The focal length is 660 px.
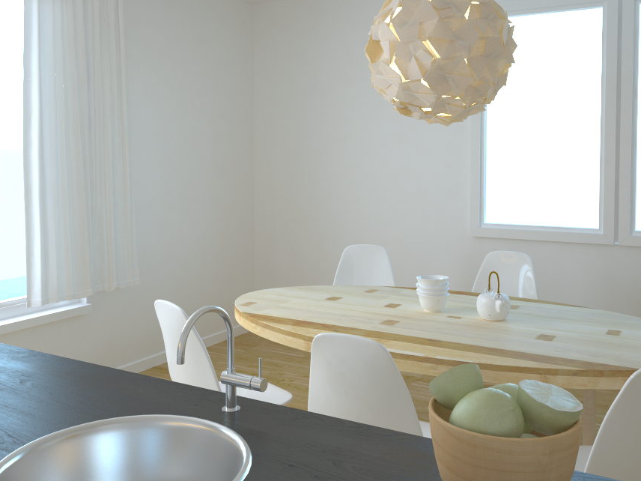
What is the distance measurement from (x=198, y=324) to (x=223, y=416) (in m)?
3.85

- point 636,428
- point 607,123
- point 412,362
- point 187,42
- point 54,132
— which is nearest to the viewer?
point 636,428

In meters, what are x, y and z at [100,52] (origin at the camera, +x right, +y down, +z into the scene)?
(-1.34, -1.15, 4.01)

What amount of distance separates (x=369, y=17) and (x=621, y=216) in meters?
2.27

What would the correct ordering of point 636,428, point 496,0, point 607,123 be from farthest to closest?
1. point 496,0
2. point 607,123
3. point 636,428

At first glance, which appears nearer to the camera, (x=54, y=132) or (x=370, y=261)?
(x=54, y=132)

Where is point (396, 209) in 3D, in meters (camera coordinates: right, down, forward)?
(0.56, -0.23, 4.88)

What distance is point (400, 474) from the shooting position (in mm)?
1050

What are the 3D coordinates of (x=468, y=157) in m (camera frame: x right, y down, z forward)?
(1.03, -0.57, 4.54)

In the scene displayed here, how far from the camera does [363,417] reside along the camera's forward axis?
2.10 metres

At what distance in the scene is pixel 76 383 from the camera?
148 centimetres

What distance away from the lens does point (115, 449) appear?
1.26 m

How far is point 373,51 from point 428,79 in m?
0.30

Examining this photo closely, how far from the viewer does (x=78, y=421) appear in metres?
1.27

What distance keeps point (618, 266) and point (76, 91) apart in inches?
136

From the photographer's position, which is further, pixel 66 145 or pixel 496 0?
pixel 496 0

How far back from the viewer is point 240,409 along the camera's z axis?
1322 mm

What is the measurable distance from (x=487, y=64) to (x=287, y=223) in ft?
9.90

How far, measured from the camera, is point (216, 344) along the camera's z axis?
17.2 ft

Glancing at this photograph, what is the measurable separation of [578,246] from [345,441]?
348 centimetres

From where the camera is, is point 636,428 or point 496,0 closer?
point 636,428

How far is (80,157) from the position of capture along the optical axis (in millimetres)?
3899

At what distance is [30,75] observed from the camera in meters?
3.66
